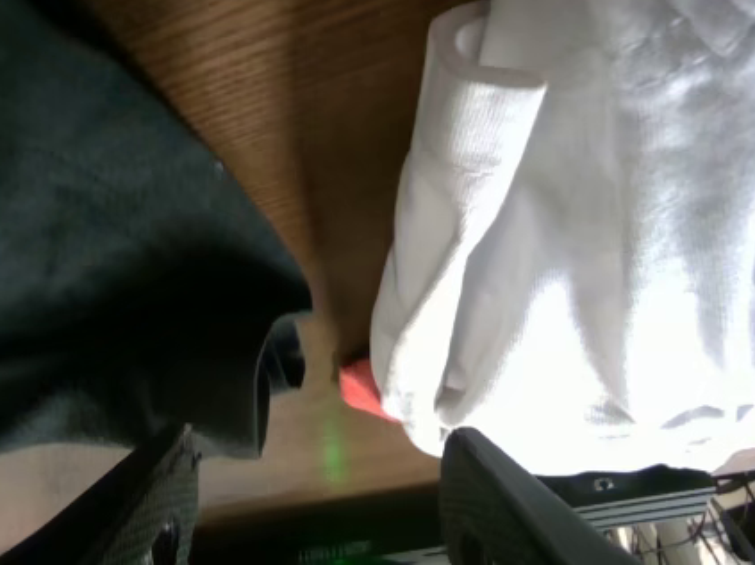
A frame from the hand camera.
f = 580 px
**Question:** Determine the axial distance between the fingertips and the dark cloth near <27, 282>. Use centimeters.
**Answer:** 5.7 cm.

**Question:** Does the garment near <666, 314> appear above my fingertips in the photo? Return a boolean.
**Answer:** True.

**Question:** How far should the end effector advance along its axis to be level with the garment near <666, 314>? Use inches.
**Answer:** 0.2 in.

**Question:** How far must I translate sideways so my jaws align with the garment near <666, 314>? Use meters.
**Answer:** Right by 0.054 m.

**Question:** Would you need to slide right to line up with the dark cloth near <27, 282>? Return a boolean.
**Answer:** False

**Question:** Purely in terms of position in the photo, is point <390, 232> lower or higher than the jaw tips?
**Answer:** Higher.

